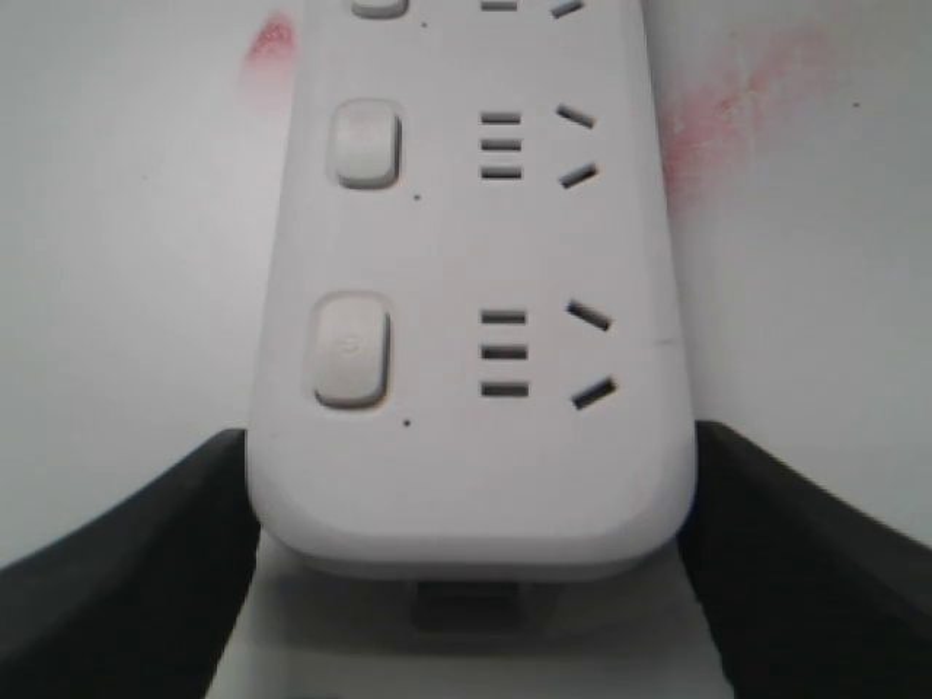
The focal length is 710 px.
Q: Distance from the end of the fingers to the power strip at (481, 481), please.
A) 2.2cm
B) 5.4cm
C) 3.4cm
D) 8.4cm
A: A
